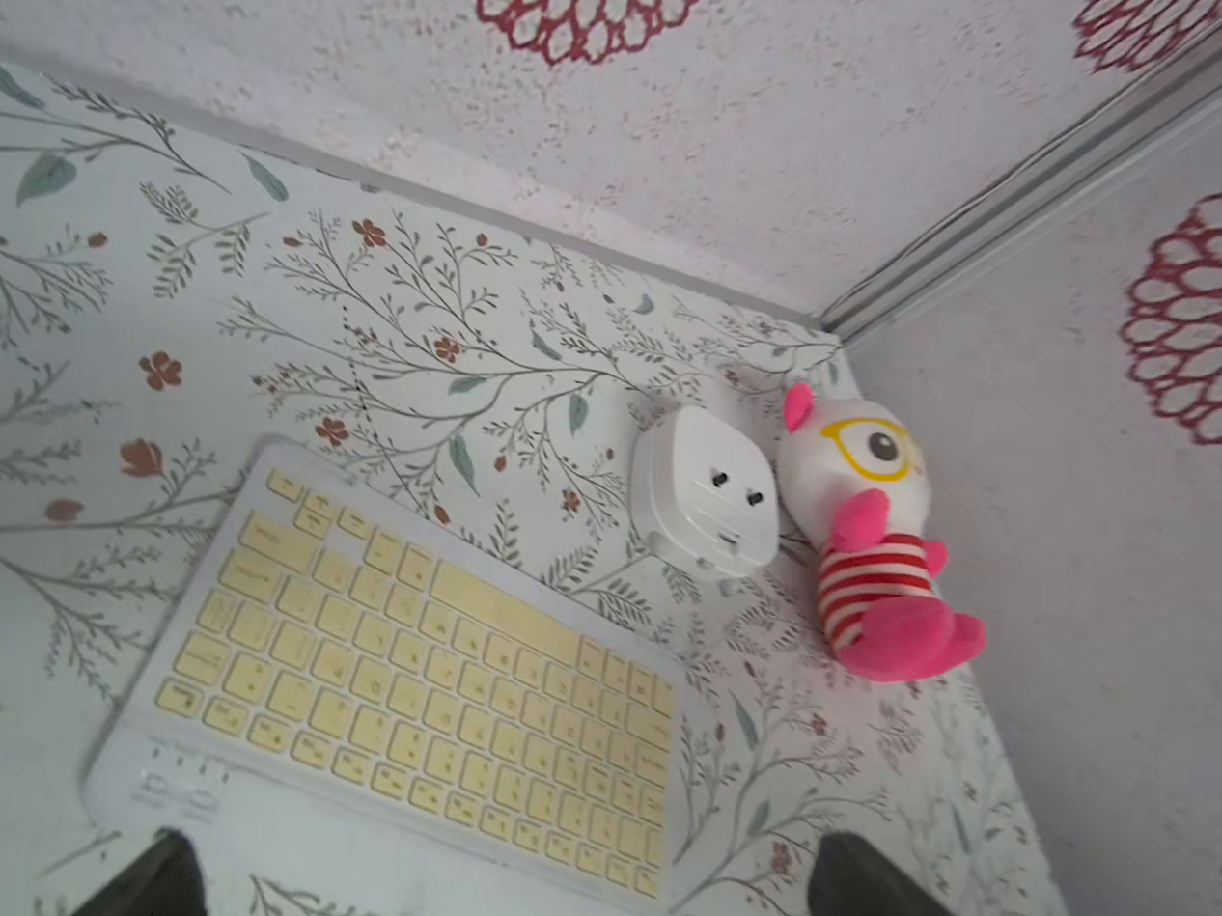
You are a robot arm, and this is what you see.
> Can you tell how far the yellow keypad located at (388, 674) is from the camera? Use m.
Roughly 0.265 m
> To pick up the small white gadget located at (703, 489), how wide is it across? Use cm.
Roughly 9.0 cm
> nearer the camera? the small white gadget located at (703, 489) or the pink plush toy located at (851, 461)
The small white gadget
